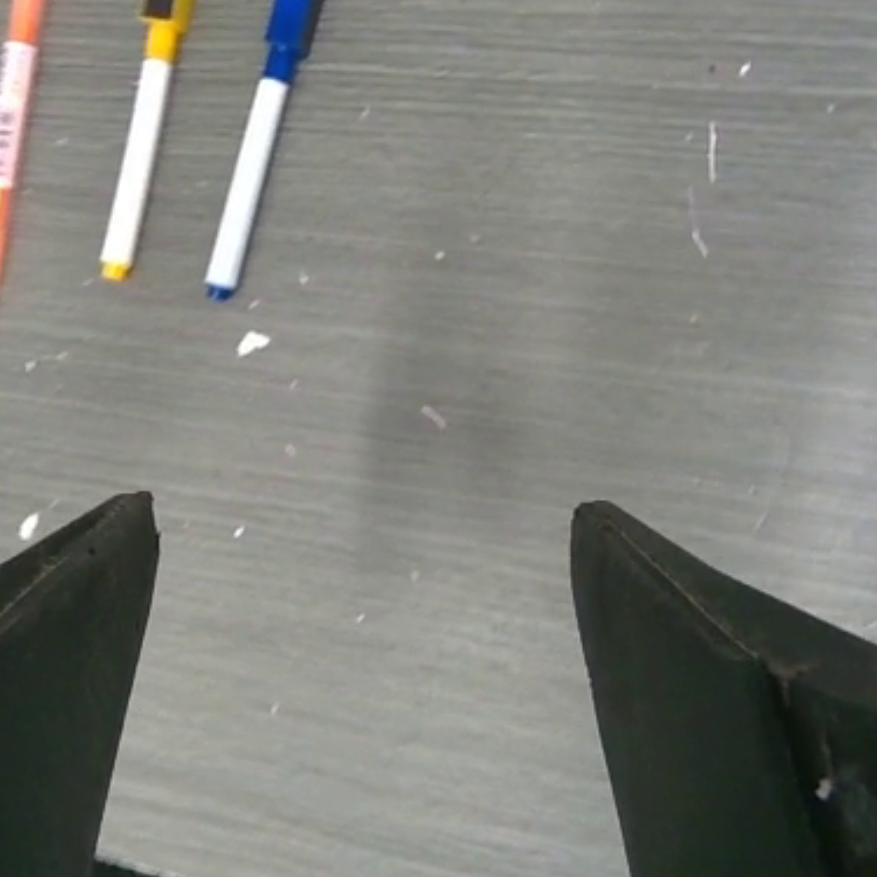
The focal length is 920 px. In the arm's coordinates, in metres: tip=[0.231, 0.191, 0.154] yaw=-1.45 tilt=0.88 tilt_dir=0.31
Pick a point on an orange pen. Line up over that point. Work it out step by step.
Orange pen: pixel (19, 52)
Where the gripper would land: (472, 455)
Gap right in the picture ~ -0.151 m
Gap up in the picture ~ 0.135 m
Picture right, in the arm's axes = (cos(yaw), sin(yaw)) = (cos(-1.45), sin(-1.45)) = (0.121, -0.993)
Picture up, in the arm's axes = (-sin(yaw), cos(yaw)) = (0.993, 0.121)
Move = gap right * picture right + gap up * picture up = -0.151 * (0.121, -0.993) + 0.135 * (0.993, 0.121) = (0.116, 0.166) m
Target = tip + move = (0.231, 0.191) + (0.116, 0.166) = (0.347, 0.357) m
Distance to move = sqrt(0.116**2 + 0.166**2) = 0.203 m
Lined up to begin with (within 0.02 m)? 0.203 >= 0.02, so no
